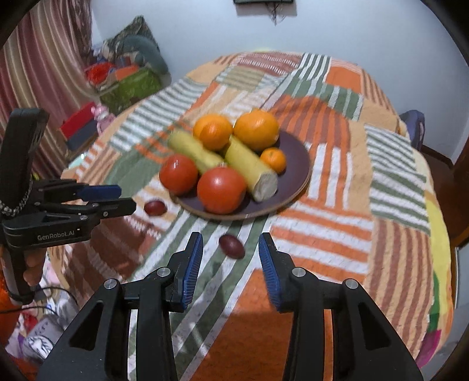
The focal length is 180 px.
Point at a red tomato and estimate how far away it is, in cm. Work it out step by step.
Pixel: (178, 172)
Opposite edges: (166, 187), (191, 160)
Size in pixels = sqrt((191 - 166)**2 + (187 - 160)**2) = 37 px
Actual size ~ 4.3 cm
Distance = focal length * actual size / size in pixels = 180 * 4.3 / 37 = 20.9 cm
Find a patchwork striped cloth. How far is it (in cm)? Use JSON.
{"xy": [367, 220], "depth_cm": 16.2}
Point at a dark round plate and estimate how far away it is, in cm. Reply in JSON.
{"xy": [293, 180], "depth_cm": 20.4}
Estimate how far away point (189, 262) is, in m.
0.087
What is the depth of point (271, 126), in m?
0.233
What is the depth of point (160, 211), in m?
0.213
